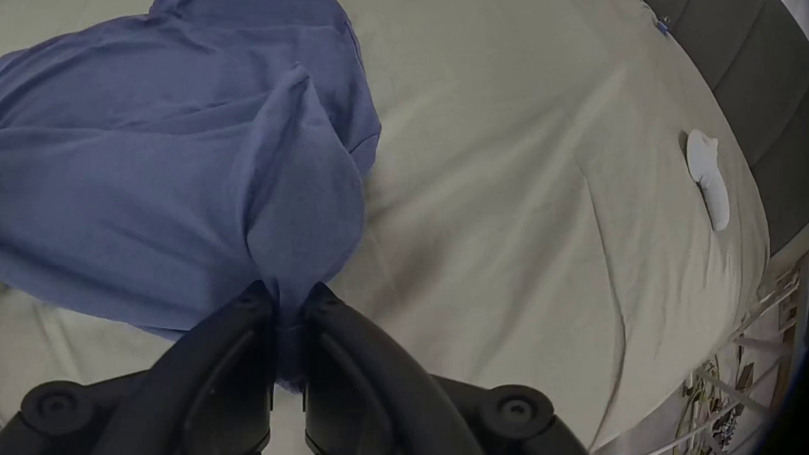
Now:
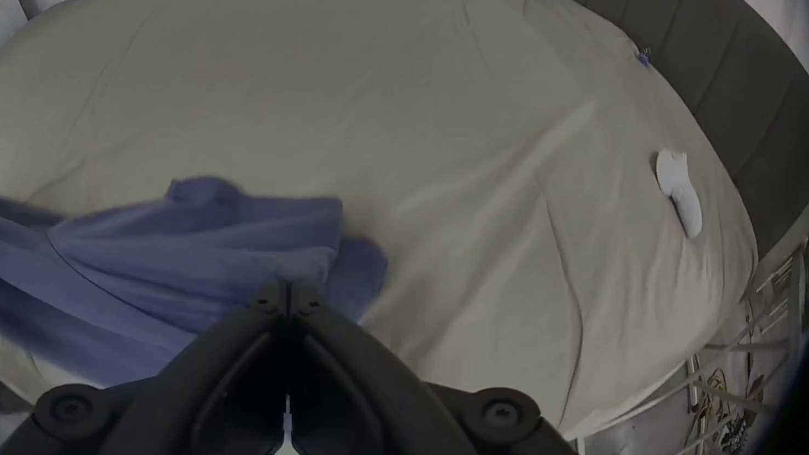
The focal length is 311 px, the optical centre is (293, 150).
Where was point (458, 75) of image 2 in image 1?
[475, 27]
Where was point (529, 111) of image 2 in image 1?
[560, 74]
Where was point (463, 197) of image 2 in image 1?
[497, 185]
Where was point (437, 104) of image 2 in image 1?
[454, 60]
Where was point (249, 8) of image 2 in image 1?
out of view
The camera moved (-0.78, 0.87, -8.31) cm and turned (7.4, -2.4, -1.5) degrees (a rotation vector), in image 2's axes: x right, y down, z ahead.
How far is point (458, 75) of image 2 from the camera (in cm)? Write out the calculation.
In image 1: (475, 27)
Lens distortion: too large to triangulate
Depth ≈ 38.6 cm
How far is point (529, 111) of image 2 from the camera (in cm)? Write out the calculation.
In image 1: (560, 74)
Lens distortion: too large to triangulate
Depth ≈ 32.7 cm
